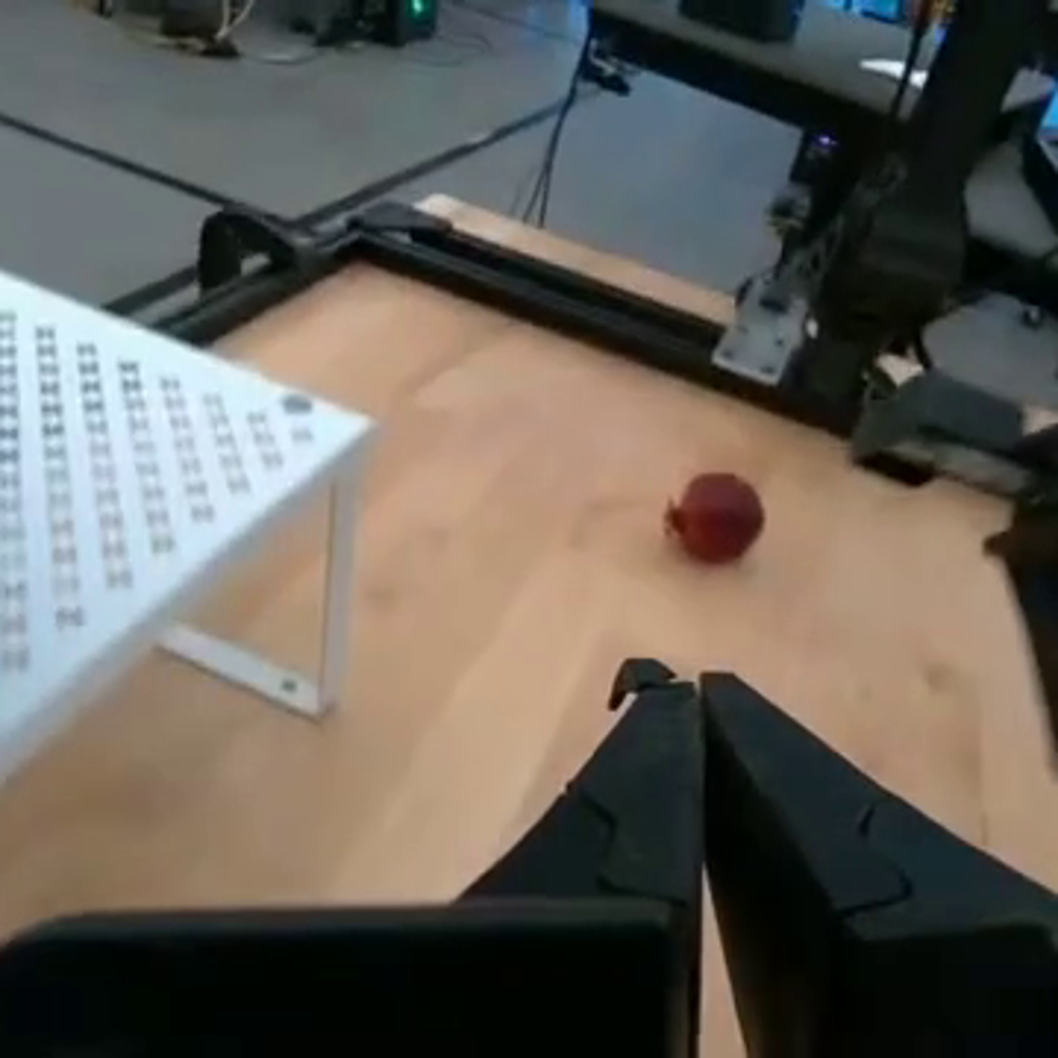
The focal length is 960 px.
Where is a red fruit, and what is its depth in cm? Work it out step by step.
Position in the image: (715, 518)
Opposite edges: (684, 549), (749, 485)
Size in the image = sqrt((749 - 684)^2 + (549 - 485)^2) = 91 px
True size ≈ 4.9 cm
Depth = focal length * true size / size in the image = 960 * 4.9 / 91 = 51.7 cm
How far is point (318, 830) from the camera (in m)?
0.344
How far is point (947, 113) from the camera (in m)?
0.553
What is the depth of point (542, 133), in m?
4.050
